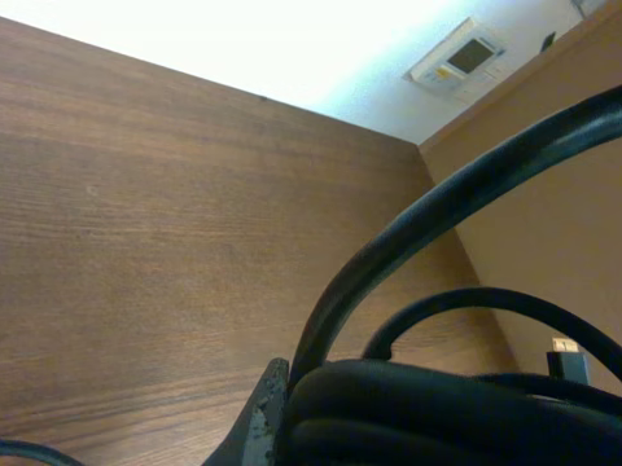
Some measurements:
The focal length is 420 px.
How far away from the viewer does pixel (557, 237) sit (inches)? Roughly is fine.
29 inches

Determine whether pixel (268, 199) is located at a distance greater than 10 inches from the camera.
yes

How far back from pixel (319, 22) is pixel (552, 211) along the optical axis (inches)? Roughly is fine.
8 inches

Tell me how far into the scene pixel (31, 330) sits, measured from the camera. (in inches) Roughly is fine.
12 inches

Which is the closer of the two, pixel (442, 350) or pixel (214, 401)?
pixel (214, 401)

Pixel (319, 22) from pixel (442, 350), distance (inches)? Roughly is fine.
20 inches

In the actual world, pixel (552, 211) is how far from pixel (557, 237) (inches)? Roughly is fine.
2 inches

